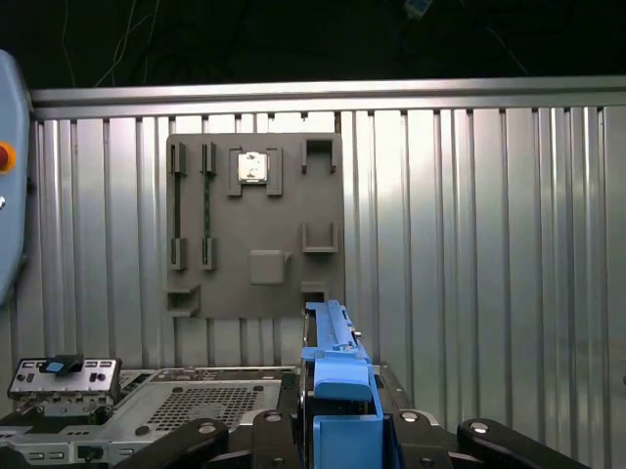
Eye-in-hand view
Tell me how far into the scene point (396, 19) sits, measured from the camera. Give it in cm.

130.1 centimetres

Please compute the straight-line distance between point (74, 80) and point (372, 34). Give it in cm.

102.2 centimetres

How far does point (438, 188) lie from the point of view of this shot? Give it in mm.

465 millimetres

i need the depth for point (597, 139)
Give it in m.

0.466 metres

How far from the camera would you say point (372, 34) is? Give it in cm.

130.2 centimetres

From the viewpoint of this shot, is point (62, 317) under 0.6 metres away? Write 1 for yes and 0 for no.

1

